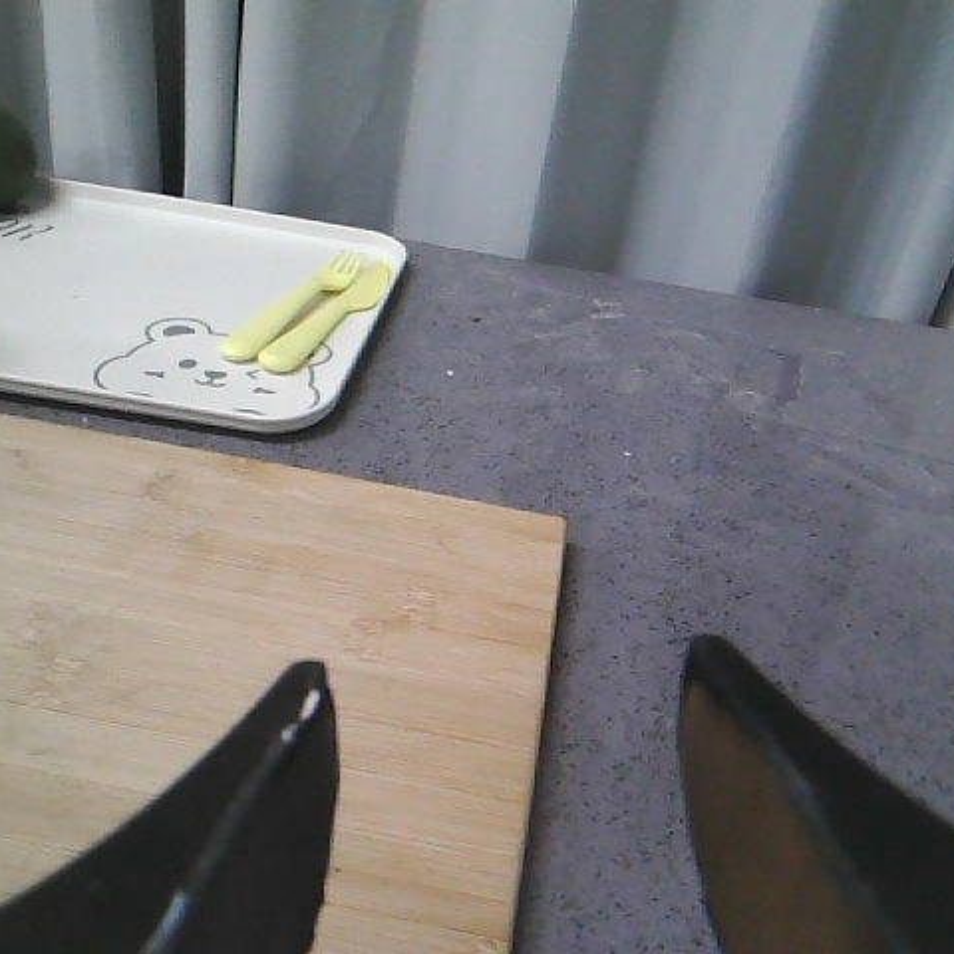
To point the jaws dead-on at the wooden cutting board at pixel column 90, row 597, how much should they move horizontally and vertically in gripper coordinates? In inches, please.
left by 6.0 in, down by 4.0 in

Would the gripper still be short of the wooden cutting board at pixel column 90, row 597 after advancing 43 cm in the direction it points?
no

